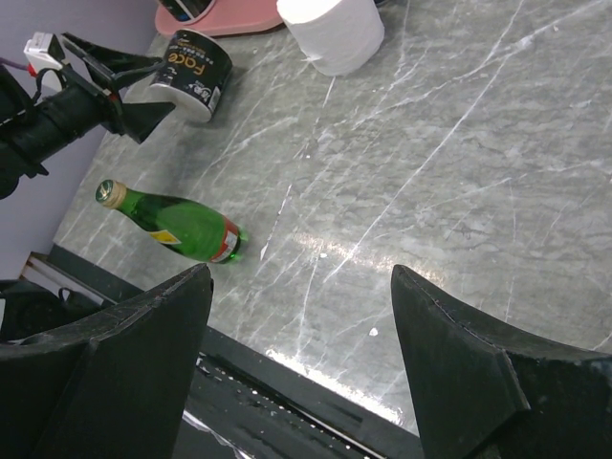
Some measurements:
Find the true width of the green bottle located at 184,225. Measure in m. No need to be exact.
0.06 m
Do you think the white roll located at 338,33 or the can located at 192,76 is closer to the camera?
the white roll
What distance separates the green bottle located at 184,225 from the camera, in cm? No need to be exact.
43 cm
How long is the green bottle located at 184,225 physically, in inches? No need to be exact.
7 in
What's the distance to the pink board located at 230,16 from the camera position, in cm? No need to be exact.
65 cm
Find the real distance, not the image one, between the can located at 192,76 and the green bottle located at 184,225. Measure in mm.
262 mm
